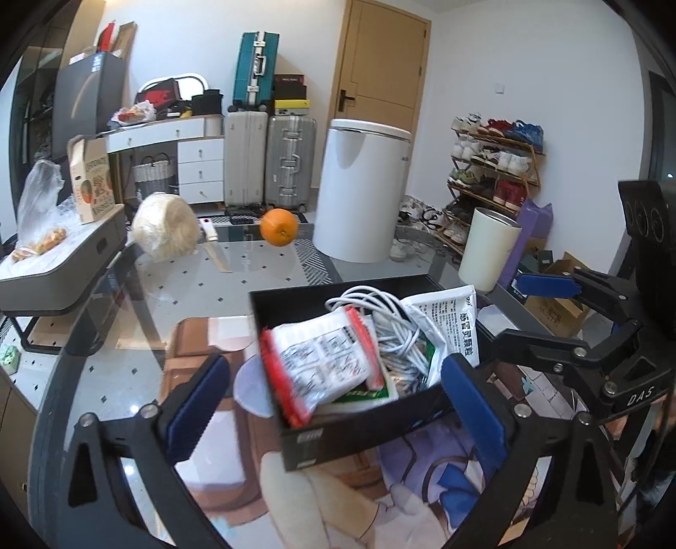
[request] how much further is pixel x=517, y=182 than pixel x=456, y=421 from the cam
Use cm.
[reply] 100.8
[request] how much further is pixel x=179, y=183 than pixel x=436, y=480 from the cam
Use cm.
[reply] 139.7
[request] how much further is pixel x=413, y=193 than pixel x=361, y=376 from the cam
Use cm.
[reply] 236.5
[request] Give the depth of pixel x=511, y=119 relative to the camera. Use cm.
[reply] 124.9
[request] Please determine how far apart pixel x=511, y=119 and pixel x=361, y=376 are. Use cm.
[reply] 203.3
